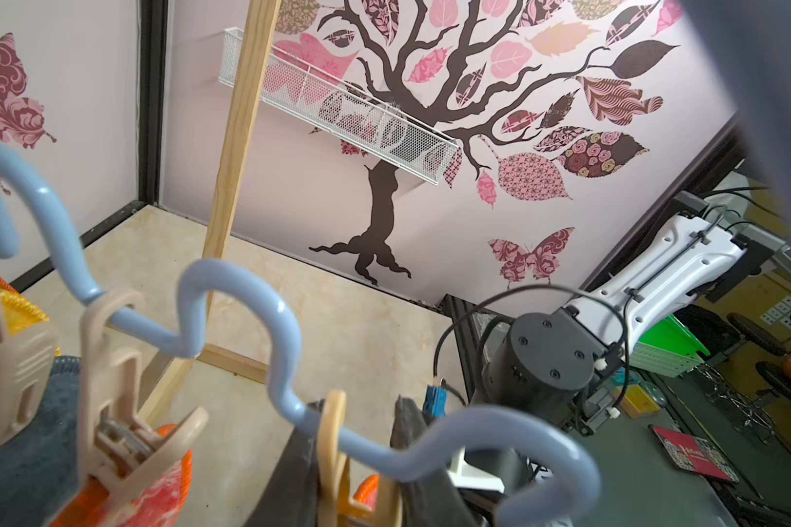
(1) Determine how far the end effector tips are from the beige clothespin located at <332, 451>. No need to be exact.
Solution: approx. 2 centimeters
